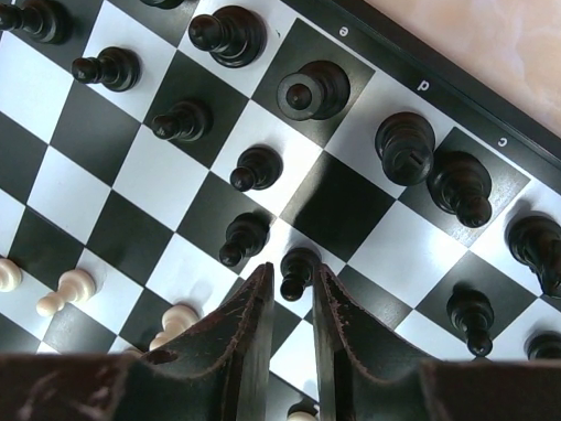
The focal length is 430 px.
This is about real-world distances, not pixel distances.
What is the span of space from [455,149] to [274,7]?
0.08 meters

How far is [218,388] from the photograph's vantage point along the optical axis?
0.05 meters

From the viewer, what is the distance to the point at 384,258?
0.524ft

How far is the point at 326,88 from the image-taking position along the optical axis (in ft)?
0.40

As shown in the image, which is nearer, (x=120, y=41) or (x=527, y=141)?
(x=527, y=141)

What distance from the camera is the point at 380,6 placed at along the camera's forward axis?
0.489ft

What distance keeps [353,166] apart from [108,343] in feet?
0.47

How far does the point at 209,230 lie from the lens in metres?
0.17

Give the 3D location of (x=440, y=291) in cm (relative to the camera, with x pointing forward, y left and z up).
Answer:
(15.8, -6.0, -3.0)

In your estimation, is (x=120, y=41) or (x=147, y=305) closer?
(x=120, y=41)

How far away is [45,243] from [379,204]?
148 mm

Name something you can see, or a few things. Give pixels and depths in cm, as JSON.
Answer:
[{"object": "board", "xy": [326, 205], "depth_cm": 15.9}, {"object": "black pawn", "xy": [299, 266], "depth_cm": 15.6}]

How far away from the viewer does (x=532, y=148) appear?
0.445 ft

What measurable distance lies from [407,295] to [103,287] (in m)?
0.13

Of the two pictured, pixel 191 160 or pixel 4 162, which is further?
pixel 4 162

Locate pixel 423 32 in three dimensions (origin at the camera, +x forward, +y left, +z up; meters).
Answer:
(0.148, -0.050, 0.062)

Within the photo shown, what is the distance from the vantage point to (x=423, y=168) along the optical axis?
10.7 centimetres

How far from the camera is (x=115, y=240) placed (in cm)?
18.7
